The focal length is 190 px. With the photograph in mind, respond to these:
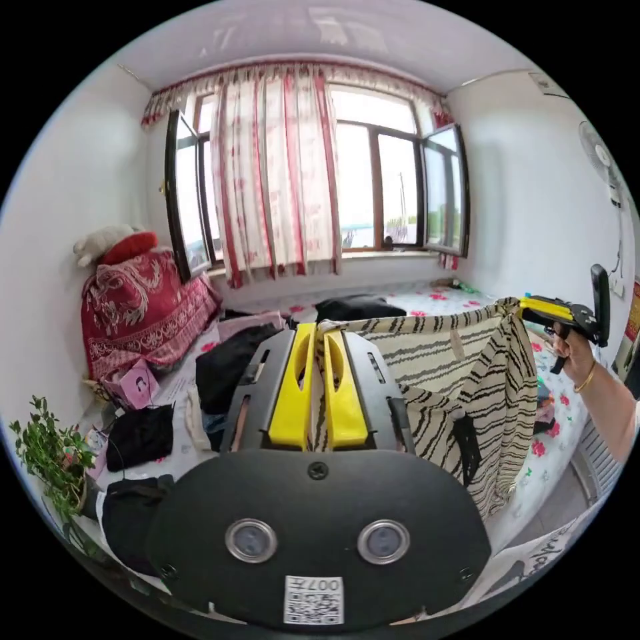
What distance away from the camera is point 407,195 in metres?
1.568

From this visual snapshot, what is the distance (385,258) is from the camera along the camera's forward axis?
1.656 metres

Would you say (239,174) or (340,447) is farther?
(239,174)

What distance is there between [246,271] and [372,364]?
5.221 ft

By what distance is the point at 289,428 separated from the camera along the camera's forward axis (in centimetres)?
6.4

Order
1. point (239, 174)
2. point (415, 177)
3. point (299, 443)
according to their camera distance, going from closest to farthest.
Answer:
point (299, 443) → point (239, 174) → point (415, 177)

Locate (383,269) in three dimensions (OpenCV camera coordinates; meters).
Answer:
(0.605, -0.549, 1.710)

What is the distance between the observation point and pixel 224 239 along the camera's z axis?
1.244 m

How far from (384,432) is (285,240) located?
61.52 inches

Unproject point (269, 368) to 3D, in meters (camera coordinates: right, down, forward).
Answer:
(-0.025, 0.020, 0.087)

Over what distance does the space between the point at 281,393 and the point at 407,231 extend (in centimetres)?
222.8

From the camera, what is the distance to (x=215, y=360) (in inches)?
17.81

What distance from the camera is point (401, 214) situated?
1.672 m

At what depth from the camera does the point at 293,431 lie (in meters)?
0.063

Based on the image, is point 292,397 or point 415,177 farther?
point 415,177

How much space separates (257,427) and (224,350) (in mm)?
486

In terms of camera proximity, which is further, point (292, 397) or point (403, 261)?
point (403, 261)

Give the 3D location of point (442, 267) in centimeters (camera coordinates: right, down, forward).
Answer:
(132.9, -64.5, 175.2)

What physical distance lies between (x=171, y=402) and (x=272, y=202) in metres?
1.432

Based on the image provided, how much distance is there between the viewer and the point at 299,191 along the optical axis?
1.226m

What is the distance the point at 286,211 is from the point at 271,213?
0.120 m

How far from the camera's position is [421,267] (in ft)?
5.735

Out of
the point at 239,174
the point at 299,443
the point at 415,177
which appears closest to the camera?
the point at 299,443
